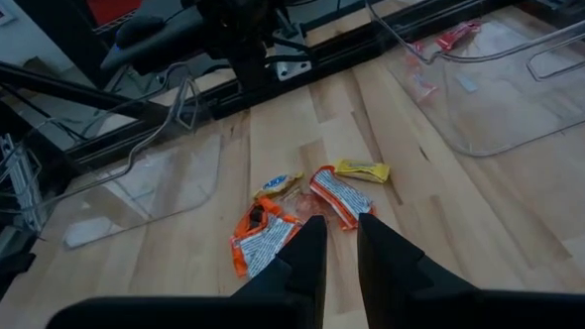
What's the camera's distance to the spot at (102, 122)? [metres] About 0.649 m
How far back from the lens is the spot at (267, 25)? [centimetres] About 45.0 cm
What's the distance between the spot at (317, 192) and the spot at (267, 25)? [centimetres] About 27.3 cm
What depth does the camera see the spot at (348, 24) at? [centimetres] About 56.6 cm
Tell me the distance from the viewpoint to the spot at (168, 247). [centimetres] About 35.0 cm
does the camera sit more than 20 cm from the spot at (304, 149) Yes
